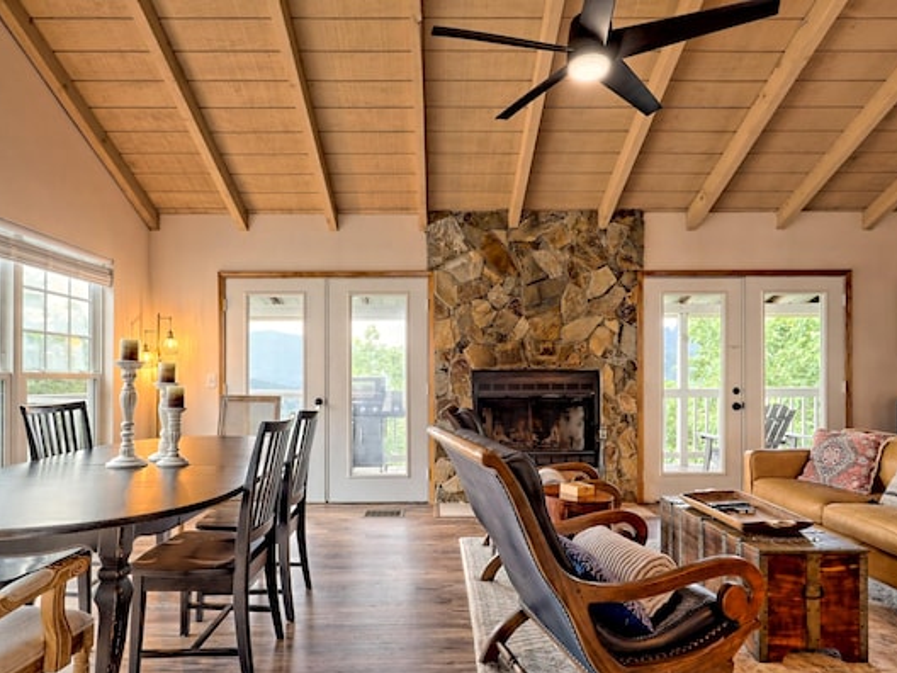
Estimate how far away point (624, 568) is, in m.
1.953
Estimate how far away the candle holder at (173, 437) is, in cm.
263.9
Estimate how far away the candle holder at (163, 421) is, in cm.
267.6
